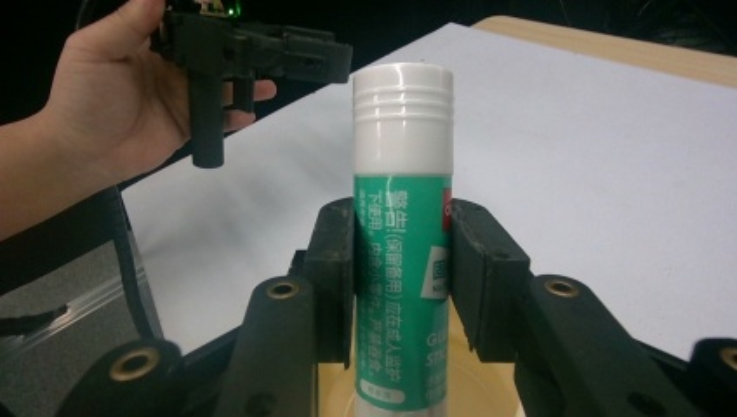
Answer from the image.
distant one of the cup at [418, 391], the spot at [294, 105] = the spot at [294, 105]
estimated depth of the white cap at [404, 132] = 7 cm
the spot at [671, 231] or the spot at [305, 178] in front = the spot at [671, 231]
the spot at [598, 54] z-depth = 45 cm
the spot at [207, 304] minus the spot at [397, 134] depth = 21 cm
